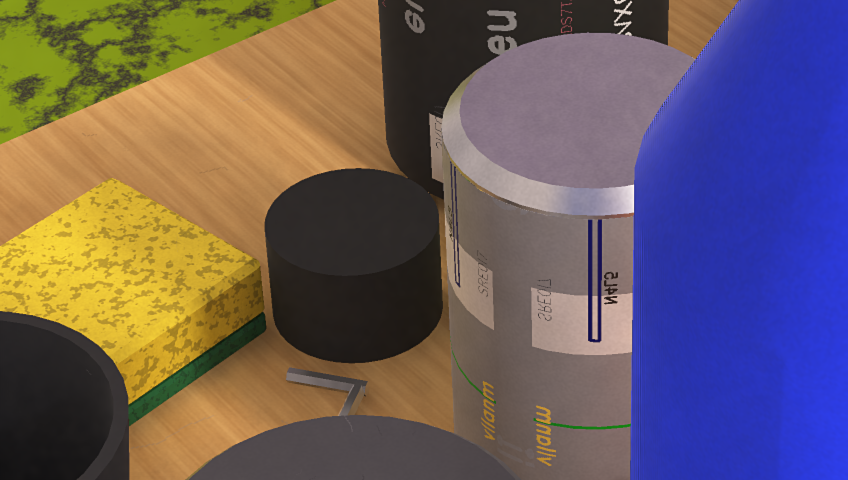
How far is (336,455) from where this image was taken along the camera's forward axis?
0.492 metres

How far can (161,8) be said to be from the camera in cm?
208.0

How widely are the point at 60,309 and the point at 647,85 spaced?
18.2 cm

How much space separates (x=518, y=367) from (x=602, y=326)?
24mm

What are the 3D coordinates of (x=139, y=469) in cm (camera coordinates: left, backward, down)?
(7.2, -65.3, 5.8)

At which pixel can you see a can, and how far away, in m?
(548, 248), 0.543 m

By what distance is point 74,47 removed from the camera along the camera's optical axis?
80.35 inches

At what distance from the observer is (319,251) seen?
67.2cm

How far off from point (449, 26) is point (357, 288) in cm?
7.6

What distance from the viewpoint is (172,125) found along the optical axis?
30.31 inches

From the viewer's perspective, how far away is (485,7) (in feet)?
2.227

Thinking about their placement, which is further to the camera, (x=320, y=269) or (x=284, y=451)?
(x=320, y=269)

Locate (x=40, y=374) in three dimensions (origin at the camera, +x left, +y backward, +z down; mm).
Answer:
(80, -542, 28)

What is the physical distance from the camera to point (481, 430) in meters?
0.591

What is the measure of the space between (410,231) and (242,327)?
0.052 meters

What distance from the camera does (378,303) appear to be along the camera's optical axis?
670mm

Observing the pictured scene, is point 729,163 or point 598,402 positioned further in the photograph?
point 598,402

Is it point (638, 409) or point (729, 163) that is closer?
point (729, 163)
